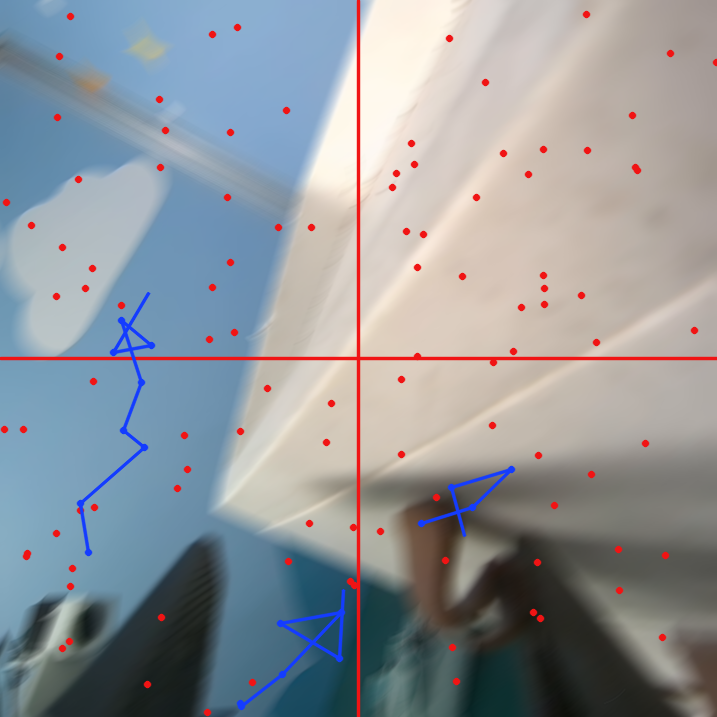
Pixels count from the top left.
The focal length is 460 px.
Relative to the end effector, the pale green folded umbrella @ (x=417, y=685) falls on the right.
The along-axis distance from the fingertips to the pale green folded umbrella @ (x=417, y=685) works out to fourteen centimetres.
